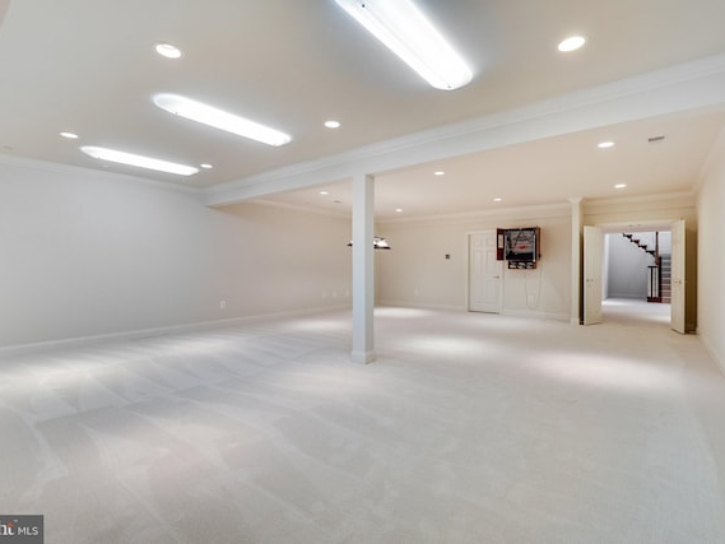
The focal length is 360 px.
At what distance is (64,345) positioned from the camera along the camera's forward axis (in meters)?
5.36

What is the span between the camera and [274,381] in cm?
382

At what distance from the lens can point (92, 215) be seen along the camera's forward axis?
18.6 ft

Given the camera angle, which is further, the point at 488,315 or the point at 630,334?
the point at 488,315

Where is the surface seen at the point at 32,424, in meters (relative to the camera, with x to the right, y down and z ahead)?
(-2.55, 1.18, 2.81)

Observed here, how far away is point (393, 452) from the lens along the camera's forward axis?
236 cm

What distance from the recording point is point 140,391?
3.55 metres

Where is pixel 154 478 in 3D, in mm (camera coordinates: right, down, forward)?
(-1186, 1179, 2078)

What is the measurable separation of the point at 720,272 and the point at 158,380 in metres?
6.60

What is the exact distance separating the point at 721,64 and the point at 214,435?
4.40 meters

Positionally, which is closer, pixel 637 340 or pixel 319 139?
pixel 319 139

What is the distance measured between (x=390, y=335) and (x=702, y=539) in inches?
188

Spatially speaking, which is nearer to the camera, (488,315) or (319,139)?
(319,139)

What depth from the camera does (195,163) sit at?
207 inches

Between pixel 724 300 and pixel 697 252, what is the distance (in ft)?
10.3

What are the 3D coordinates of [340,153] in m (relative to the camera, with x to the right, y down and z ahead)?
(-0.28, -1.54, 4.72)

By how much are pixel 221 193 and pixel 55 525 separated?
5.79 meters

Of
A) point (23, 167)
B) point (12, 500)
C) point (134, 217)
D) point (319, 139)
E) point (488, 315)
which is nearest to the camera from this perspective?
point (12, 500)

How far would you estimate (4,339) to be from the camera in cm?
487

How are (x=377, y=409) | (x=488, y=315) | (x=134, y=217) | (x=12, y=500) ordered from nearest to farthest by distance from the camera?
(x=12, y=500), (x=377, y=409), (x=134, y=217), (x=488, y=315)

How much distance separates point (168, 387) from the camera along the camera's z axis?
3.66 m

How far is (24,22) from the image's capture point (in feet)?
7.19

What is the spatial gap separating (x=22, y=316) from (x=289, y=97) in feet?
16.2
